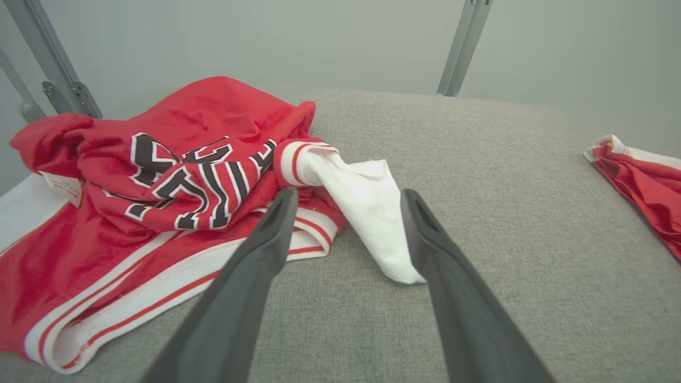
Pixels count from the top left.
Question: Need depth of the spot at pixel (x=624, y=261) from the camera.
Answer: Approximately 18.5cm.

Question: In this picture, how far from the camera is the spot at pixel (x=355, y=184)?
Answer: Approximately 17.4cm.

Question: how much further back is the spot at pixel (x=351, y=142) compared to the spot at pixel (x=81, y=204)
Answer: Approximately 8.8cm.

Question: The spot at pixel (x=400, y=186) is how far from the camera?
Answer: Approximately 22.5cm.

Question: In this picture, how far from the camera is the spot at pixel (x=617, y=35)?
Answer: Approximately 65.7cm.

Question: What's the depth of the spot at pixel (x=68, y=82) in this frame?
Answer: Approximately 62.6cm.

